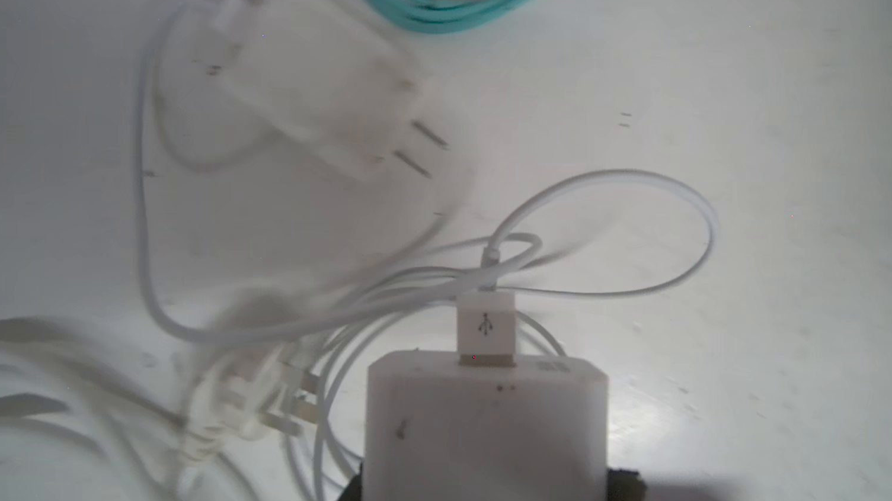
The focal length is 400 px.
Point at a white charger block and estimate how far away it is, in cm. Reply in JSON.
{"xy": [486, 440], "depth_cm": 7.7}
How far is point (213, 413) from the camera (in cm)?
16.3
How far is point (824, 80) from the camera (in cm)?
19.4
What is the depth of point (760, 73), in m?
0.188
